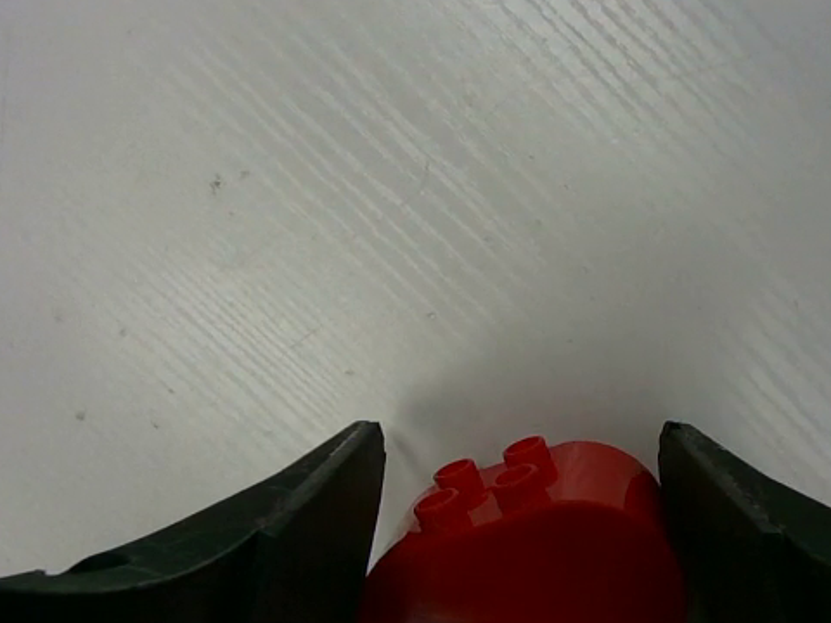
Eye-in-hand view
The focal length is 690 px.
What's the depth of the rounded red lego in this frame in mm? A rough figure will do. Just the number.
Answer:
119
